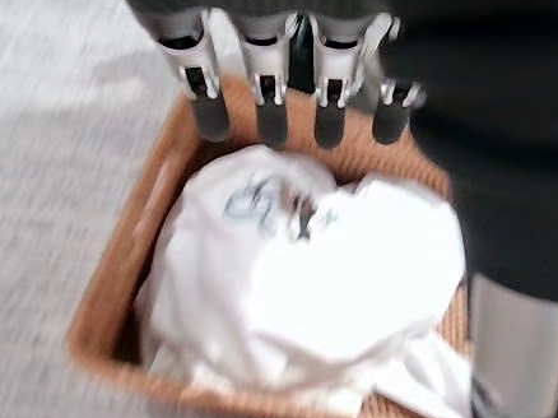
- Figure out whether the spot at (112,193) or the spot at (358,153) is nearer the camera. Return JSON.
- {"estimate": "spot at (358,153)"}
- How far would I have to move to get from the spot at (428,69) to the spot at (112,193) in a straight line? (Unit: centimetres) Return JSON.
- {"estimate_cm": 60}
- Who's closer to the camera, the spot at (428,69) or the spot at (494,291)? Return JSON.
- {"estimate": "spot at (428,69)"}
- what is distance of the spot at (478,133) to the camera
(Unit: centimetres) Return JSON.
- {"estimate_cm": 7}
